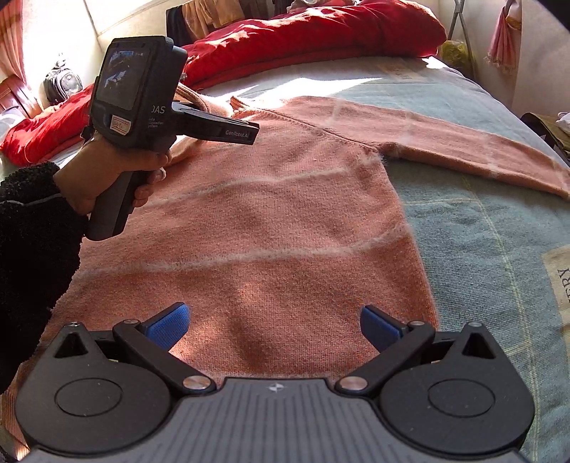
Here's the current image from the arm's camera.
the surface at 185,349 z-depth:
16.4 centimeters
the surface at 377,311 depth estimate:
11.5 centimeters
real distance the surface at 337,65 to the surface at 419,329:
64.6 centimeters
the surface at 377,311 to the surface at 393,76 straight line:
55.2 centimeters
